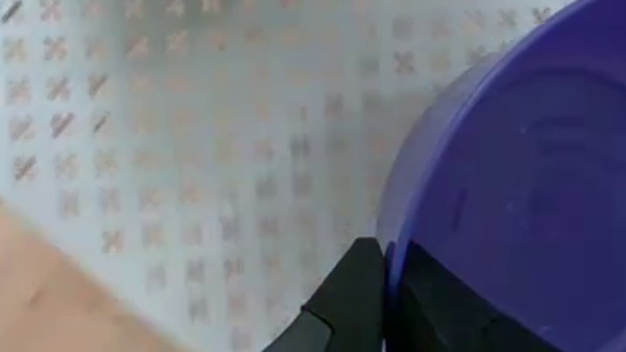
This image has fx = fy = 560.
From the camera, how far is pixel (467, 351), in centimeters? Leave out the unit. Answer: 6.5
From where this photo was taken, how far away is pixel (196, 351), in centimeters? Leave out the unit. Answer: 17.5
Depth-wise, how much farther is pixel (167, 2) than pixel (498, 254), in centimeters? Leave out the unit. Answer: 3.3
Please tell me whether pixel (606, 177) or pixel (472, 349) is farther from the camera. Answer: pixel (606, 177)
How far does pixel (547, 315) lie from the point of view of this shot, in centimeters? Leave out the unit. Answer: 14.5
